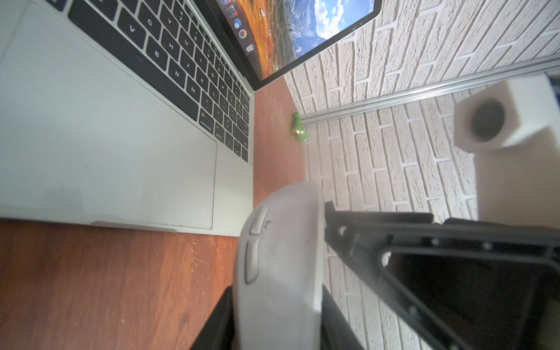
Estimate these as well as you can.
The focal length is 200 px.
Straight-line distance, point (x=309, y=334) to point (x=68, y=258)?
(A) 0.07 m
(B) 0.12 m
B
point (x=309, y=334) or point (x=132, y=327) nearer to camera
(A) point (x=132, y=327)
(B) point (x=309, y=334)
B
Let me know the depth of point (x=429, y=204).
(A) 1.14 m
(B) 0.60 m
B
